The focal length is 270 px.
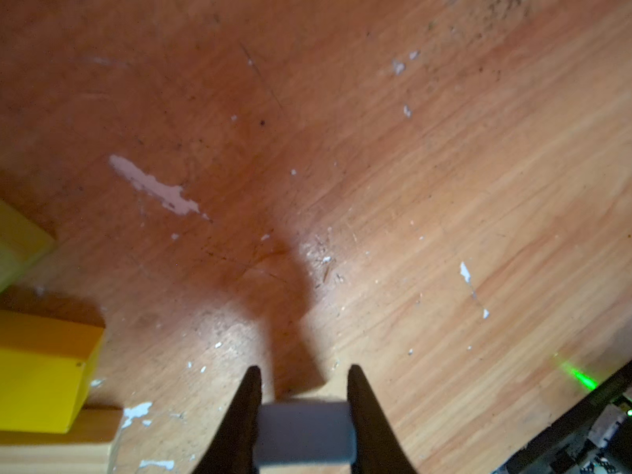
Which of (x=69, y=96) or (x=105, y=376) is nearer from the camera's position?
(x=69, y=96)

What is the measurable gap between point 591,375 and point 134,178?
30.1cm

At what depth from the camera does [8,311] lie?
7.9cm

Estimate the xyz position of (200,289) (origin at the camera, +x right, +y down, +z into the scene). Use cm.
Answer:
(-4.2, 1.8, 9.5)

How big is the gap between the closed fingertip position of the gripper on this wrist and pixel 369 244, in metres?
0.053

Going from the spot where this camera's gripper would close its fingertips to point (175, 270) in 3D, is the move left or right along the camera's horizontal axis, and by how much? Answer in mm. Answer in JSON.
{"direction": "left", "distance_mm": 45}

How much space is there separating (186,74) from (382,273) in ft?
0.318

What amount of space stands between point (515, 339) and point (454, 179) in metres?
0.109

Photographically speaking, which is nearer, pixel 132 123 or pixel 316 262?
pixel 132 123

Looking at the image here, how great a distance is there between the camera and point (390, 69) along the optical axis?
0.289ft

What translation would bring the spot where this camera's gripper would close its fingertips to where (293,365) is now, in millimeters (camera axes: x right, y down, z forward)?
(-7, 5, 22)

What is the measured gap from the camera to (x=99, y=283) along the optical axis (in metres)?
0.084

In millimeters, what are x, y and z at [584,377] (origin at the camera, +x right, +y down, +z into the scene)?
(190, 93, 199)

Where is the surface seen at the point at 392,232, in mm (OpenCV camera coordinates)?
(31, -2, 110)

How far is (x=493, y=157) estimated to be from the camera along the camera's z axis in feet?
0.368

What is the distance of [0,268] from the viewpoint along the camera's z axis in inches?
2.56

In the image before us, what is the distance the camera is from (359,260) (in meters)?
0.110

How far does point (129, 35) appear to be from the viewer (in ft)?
0.216

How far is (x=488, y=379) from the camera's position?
16.5 centimetres

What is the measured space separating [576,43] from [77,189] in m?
0.183

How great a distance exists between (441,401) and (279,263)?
13.1cm

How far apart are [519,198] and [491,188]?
0.018m

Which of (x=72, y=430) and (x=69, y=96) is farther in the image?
(x=72, y=430)

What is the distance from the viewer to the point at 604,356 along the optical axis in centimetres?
19.7

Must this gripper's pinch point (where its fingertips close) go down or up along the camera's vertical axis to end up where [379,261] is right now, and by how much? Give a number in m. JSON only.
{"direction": "up", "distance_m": 0.038}
